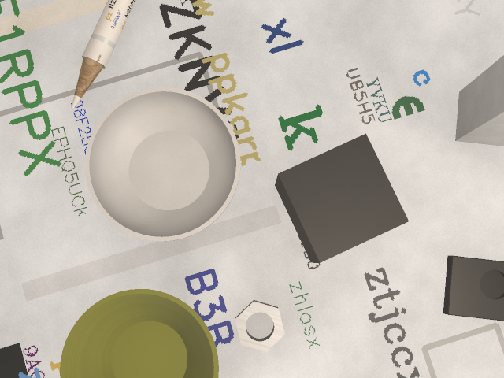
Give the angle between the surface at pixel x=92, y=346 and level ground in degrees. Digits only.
63
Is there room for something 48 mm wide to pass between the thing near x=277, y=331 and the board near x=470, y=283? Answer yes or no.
yes
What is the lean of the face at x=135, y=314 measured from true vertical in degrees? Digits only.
28
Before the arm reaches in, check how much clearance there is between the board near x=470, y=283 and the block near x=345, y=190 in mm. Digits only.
39
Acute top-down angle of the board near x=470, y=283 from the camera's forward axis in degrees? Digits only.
83
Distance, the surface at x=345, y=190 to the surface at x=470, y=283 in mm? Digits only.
101
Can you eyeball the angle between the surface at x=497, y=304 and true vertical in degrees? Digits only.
90
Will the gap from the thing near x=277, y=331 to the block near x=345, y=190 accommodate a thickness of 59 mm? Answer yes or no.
no
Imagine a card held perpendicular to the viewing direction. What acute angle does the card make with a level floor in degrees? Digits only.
6
